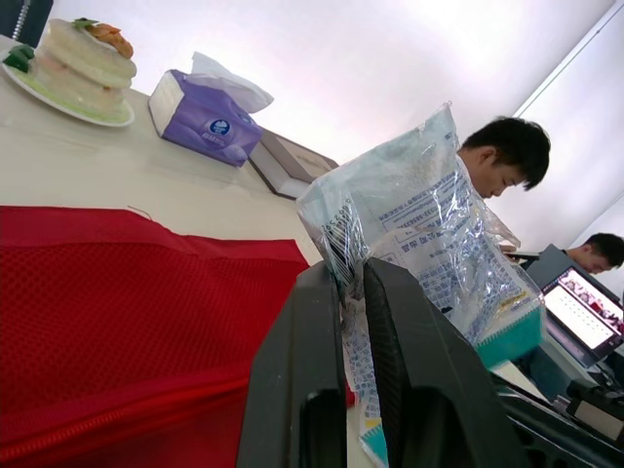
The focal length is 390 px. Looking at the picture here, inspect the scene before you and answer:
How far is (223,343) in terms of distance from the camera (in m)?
0.245

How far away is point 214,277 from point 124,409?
0.128m

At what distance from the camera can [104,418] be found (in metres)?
0.163

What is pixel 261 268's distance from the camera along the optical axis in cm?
34.6

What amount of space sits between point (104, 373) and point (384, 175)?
0.161 metres

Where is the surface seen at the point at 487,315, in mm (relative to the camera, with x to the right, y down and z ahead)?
(50, 23, 113)

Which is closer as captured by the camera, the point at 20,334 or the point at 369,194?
the point at 369,194

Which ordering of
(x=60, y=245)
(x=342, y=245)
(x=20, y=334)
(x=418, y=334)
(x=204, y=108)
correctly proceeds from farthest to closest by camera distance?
(x=204, y=108) > (x=60, y=245) > (x=20, y=334) > (x=342, y=245) > (x=418, y=334)

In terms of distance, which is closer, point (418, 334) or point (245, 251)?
point (418, 334)

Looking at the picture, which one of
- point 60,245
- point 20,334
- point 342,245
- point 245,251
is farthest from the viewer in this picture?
point 245,251

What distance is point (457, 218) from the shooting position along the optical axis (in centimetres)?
11.2

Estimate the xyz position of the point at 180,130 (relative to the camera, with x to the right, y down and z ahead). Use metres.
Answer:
(-0.166, -0.133, 0.477)

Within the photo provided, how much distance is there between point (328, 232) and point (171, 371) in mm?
149

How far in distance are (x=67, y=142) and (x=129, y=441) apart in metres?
0.273

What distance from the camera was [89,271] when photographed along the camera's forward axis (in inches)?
8.55

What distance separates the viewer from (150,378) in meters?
0.194

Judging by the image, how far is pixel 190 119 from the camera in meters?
0.475

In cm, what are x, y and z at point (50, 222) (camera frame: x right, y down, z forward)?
(-15.5, -0.9, 22.4)

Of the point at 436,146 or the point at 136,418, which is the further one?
the point at 136,418

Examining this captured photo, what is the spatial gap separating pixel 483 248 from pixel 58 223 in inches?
9.09

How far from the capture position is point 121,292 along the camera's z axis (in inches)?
8.80

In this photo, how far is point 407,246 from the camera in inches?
4.34

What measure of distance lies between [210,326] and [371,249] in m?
0.172
